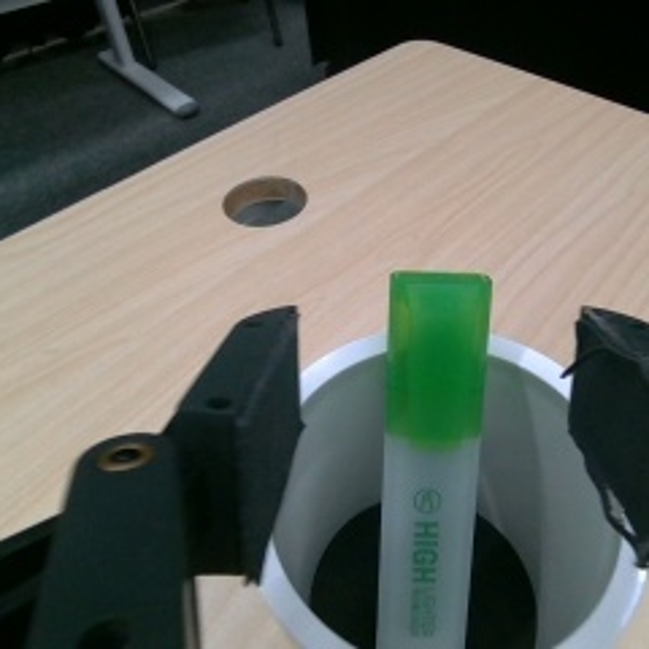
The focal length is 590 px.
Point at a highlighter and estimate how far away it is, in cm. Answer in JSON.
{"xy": [436, 406], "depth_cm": 12.9}
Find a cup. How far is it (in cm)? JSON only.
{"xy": [553, 539], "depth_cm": 17.2}
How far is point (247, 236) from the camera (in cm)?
32.8
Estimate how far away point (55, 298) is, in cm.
29.6
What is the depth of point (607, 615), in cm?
10.8
